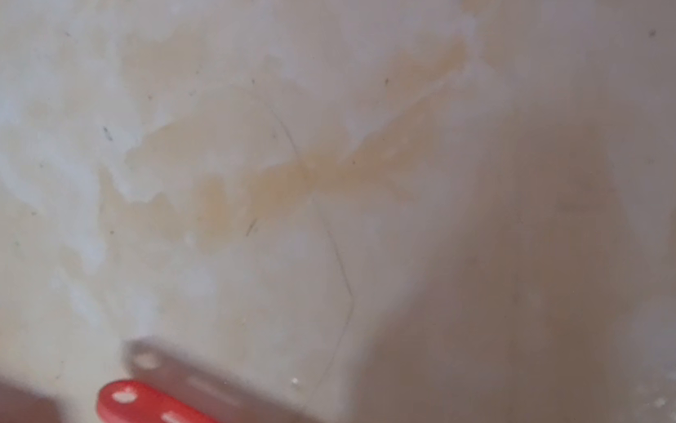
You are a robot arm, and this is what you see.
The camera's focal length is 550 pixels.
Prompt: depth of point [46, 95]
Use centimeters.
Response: Looking through the camera, point [46, 95] is about 12.5 centimeters away.

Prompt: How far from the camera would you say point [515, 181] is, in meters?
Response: The distance between the lens and point [515, 181] is 0.097 meters.

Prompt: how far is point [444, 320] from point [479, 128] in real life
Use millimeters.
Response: The real-world distance between point [479, 128] and point [444, 320] is approximately 34 millimeters.

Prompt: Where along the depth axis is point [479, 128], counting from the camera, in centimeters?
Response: The distance from the camera to point [479, 128] is 9.8 centimeters.

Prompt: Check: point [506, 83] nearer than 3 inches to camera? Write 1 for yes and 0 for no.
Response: 0

